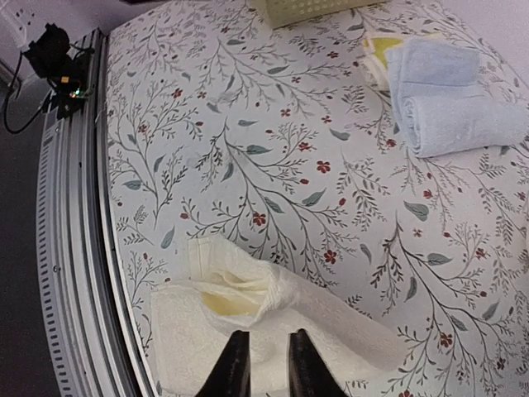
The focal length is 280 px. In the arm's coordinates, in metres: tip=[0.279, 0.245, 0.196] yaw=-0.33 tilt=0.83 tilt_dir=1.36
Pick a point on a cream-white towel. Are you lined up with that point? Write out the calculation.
Cream-white towel: at (235, 291)
Going straight down, the gripper lands at: (293, 316)
Gap right in the image ≈ -0.057 m
Gap up in the image ≈ 0.027 m
Image right, in the arm's axes = (cos(yaw), sin(yaw)) = (cos(-0.33), sin(-0.33)) = (0.946, -0.324)
Image up, in the arm's axes = (-sin(yaw), cos(yaw)) = (0.324, 0.946)
Move = gap right · image right + gap up · image up = -0.057 · (0.946, -0.324) + 0.027 · (0.324, 0.946) = (-0.045, 0.044) m
Target = tip + move = (0.279, 0.245) + (-0.045, 0.044) = (0.234, 0.289) m
Distance to move = √((-0.045)² + 0.044²) = 0.063 m
Lined up (within 0.02 m)? 0.063 ≥ 0.02, so no
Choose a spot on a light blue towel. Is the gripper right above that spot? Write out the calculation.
Light blue towel: at (445, 124)
Going straight down, the gripper lands at: (293, 316)
Gap right in the image ≈ 0.189 m
Gap up in the image ≈ 0.186 m
Image right, in the arm's axes = (cos(yaw), sin(yaw)) = (cos(-0.33), sin(-0.33)) = (0.946, -0.324)
Image up, in the arm's axes = (-sin(yaw), cos(yaw)) = (0.324, 0.946)
Move = gap right · image right + gap up · image up = 0.189 · (0.946, -0.324) + 0.186 · (0.324, 0.946) = (0.239, 0.115) m
Target = tip + move = (0.279, 0.245) + (0.239, 0.115) = (0.518, 0.360) m
Distance to move = √(0.239² + 0.115²) = 0.265 m
Lined up (within 0.02 m)? 0.265 ≥ 0.02, so no
